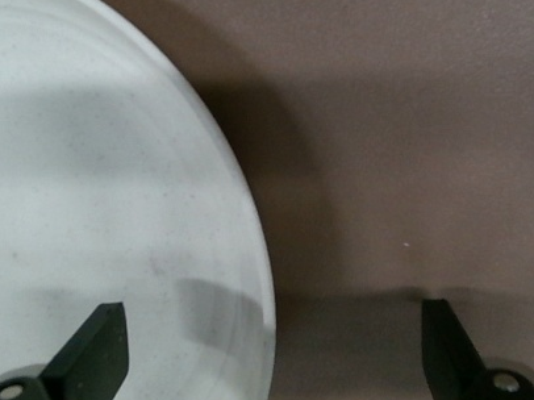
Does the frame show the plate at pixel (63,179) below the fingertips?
no
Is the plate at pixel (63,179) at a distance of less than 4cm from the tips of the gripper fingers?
no
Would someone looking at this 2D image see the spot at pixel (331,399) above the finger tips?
no
